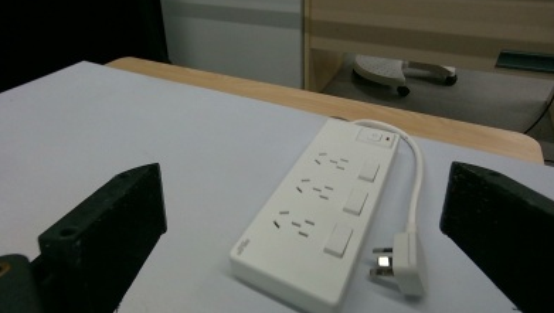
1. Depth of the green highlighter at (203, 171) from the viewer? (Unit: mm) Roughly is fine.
This image doesn't seem to have a green highlighter in it.
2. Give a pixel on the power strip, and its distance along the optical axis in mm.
(316, 215), 254 mm
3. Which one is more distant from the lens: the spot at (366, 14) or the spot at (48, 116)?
The spot at (366, 14)
